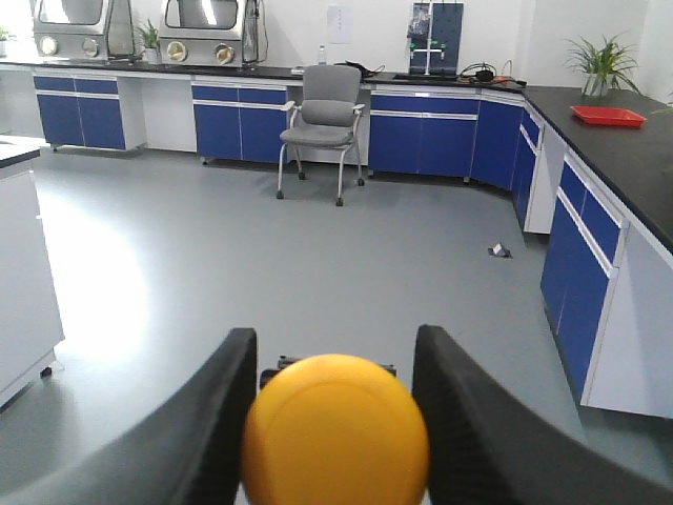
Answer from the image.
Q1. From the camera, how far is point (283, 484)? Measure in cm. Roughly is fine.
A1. 9 cm

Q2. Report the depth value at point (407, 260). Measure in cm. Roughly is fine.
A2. 262 cm

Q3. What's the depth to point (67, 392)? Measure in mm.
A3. 1789 mm

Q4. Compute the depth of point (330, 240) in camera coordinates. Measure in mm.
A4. 2853 mm

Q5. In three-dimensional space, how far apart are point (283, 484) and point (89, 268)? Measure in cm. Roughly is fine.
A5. 265 cm

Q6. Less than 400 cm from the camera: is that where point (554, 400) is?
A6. yes

